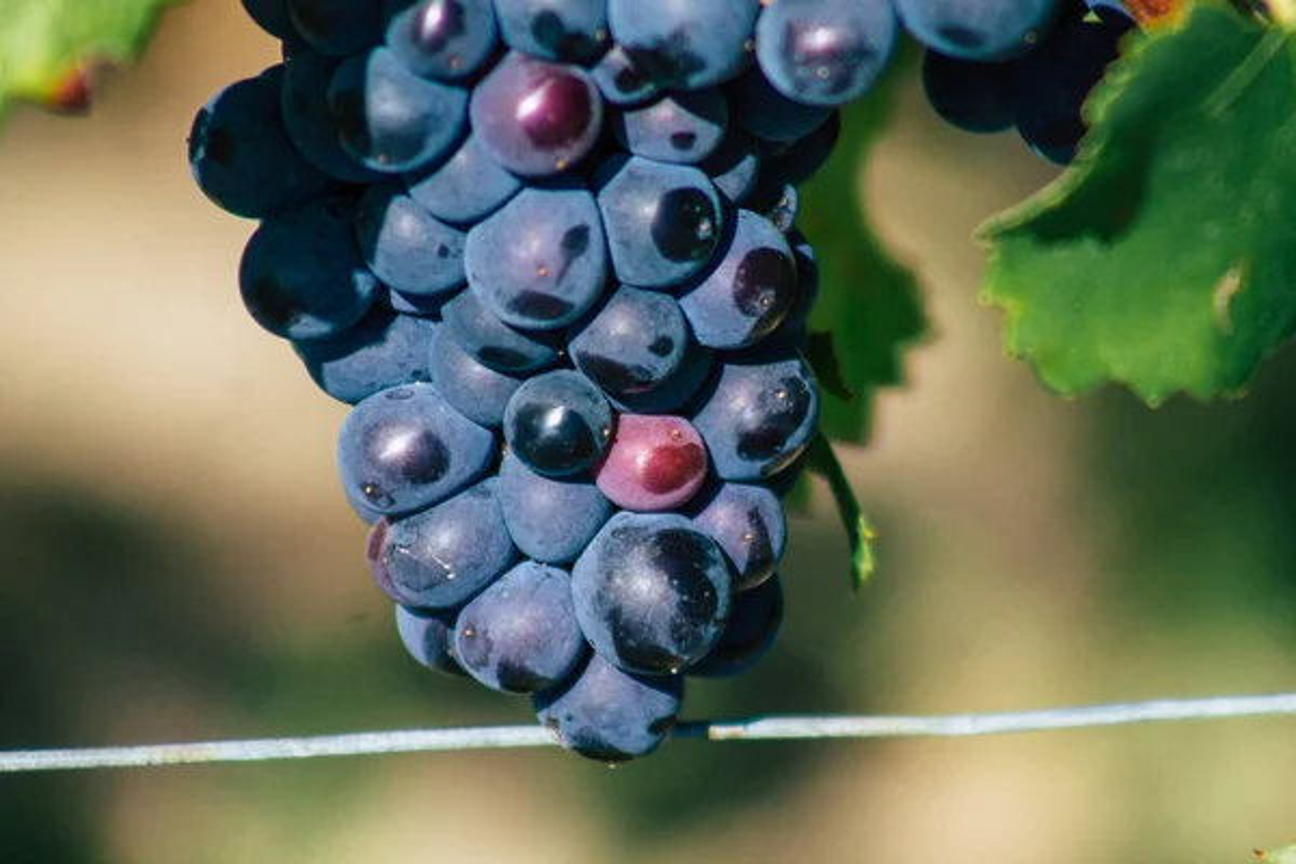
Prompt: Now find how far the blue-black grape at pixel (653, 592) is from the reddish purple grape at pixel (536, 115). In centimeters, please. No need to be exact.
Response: around 5 centimeters

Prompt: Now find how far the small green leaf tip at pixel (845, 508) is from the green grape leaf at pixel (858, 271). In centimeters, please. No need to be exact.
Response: around 5 centimeters

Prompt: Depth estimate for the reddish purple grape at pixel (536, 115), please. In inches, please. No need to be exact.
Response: around 9 inches

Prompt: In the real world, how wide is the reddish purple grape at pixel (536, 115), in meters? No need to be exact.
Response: around 0.01 meters

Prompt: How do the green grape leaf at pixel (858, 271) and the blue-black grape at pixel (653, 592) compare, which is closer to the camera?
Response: the blue-black grape

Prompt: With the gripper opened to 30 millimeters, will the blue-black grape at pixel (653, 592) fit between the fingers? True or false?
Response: true

